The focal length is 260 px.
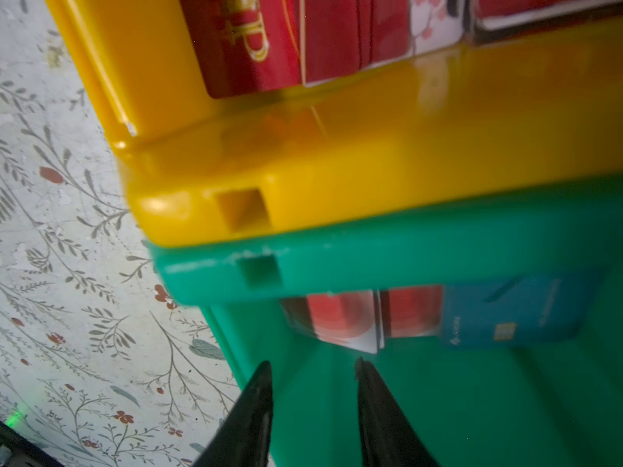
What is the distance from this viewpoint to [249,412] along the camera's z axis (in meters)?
0.072

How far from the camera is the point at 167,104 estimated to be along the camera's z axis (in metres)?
0.077

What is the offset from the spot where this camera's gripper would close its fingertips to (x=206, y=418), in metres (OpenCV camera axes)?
(-0.094, 0.102, 0.138)

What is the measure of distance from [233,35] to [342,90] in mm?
40

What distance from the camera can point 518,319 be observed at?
115 mm

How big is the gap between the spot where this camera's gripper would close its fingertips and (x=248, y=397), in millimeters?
29

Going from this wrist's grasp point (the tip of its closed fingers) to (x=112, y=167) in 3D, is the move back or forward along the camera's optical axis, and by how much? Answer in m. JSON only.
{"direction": "forward", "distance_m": 0.029}

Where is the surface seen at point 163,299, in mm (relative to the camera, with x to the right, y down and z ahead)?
(-91, 38, 166)

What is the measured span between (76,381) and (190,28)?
0.268 m

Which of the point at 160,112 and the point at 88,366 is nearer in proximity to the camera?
the point at 160,112

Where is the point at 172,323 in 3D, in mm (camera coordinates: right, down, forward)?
(-91, 55, 176)

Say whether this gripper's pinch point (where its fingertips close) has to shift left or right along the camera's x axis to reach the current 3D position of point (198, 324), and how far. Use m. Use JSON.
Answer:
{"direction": "left", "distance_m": 0.077}

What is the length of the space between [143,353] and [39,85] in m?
0.162

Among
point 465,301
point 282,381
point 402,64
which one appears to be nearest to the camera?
point 402,64

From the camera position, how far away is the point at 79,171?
12.8cm

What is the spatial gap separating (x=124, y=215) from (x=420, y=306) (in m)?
0.156

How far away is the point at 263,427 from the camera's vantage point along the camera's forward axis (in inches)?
3.03

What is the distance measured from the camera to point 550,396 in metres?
0.109

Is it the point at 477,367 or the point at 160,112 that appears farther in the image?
the point at 477,367

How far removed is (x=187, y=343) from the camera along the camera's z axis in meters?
0.185

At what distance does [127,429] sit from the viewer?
10.05 inches

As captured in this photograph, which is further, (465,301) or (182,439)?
(182,439)

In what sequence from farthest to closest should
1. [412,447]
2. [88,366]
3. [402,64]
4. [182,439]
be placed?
[182,439], [88,366], [402,64], [412,447]

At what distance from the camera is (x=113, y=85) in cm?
6.6

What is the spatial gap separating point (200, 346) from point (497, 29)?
0.702 feet

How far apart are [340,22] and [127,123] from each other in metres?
0.068

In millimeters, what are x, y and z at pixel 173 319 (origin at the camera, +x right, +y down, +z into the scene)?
(-90, 52, 174)
